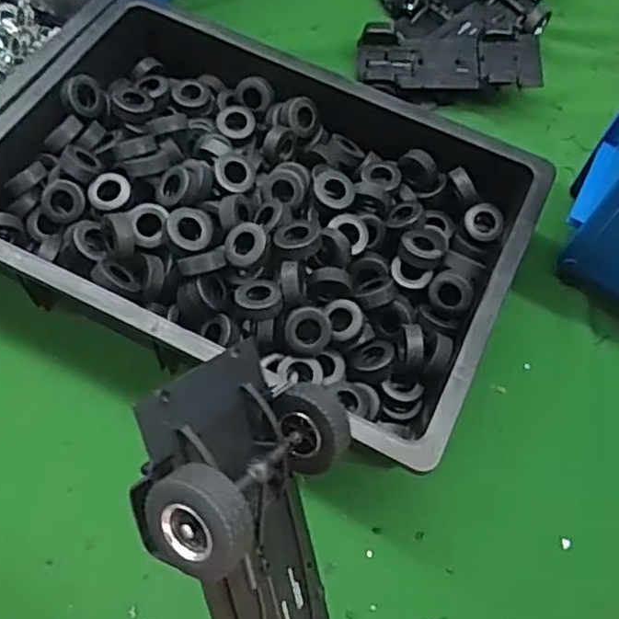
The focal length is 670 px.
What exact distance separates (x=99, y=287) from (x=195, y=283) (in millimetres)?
73

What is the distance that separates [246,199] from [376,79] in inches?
9.36

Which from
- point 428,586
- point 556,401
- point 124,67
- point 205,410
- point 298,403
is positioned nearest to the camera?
point 205,410

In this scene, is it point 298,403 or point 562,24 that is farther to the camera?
point 562,24

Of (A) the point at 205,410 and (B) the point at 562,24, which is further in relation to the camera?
(B) the point at 562,24

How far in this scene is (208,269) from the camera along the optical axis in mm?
535

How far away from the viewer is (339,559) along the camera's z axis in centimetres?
51.5

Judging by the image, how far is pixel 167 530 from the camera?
0.231m

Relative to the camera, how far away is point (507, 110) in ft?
2.469

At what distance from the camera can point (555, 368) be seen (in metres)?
0.597

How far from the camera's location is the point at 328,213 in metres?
0.586

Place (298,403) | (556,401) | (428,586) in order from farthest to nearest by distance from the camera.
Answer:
(556,401), (428,586), (298,403)

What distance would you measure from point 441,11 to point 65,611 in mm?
728

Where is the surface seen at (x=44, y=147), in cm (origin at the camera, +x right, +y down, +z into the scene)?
(-23.8, -14.6, 60.4)

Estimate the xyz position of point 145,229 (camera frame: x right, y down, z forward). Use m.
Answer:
(-0.134, -0.065, 0.549)

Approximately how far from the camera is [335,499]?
53.4 cm

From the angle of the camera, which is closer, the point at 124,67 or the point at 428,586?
the point at 428,586

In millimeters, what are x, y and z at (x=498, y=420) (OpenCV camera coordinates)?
(163, 96, 578)

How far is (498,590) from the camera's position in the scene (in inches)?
20.27

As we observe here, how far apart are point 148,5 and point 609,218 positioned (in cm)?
47.8

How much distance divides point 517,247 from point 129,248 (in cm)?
31.5

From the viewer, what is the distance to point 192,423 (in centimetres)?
25.0

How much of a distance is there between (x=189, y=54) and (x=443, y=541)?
52.3cm
